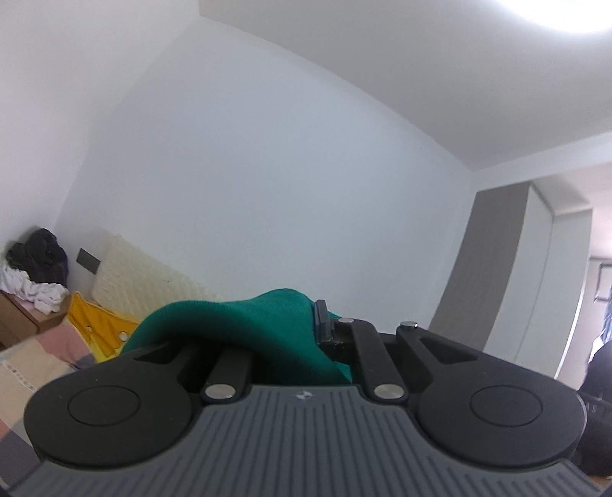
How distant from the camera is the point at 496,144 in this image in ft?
5.094

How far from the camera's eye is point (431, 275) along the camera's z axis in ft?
5.661

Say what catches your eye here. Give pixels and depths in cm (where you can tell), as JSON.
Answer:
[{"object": "yellow crown pillow", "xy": [96, 325], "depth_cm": 107.9}, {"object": "grey wardrobe", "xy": [493, 268], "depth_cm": 140.0}, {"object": "patchwork cover", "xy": [42, 359]}, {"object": "green garment", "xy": [245, 329]}]

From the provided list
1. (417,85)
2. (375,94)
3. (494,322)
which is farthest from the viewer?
(375,94)

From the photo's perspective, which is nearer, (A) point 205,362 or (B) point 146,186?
(A) point 205,362

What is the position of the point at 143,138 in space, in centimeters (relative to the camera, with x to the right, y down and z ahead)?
(-91.7, -56.8, 137.3)

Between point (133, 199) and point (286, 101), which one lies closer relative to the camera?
point (133, 199)

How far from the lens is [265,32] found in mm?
1389

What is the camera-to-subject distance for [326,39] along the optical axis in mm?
1328

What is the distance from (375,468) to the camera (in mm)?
39

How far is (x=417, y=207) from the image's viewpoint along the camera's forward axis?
5.681ft

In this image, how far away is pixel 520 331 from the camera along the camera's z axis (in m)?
1.253

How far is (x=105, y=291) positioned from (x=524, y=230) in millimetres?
2332

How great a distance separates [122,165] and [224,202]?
65.1 cm

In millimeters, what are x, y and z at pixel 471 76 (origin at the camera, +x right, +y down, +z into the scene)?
(872, -870, 1179)

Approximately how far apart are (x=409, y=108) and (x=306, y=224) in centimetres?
98.5

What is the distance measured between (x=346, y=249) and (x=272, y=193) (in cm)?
51.4

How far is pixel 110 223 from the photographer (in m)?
1.326
